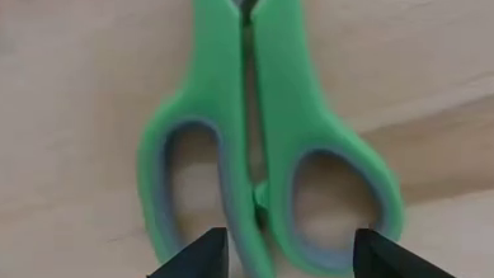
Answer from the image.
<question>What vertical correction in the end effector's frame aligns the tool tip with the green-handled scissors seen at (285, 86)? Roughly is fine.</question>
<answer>4 centimeters up.</answer>
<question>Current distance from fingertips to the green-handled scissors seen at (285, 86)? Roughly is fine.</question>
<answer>4 centimeters.</answer>
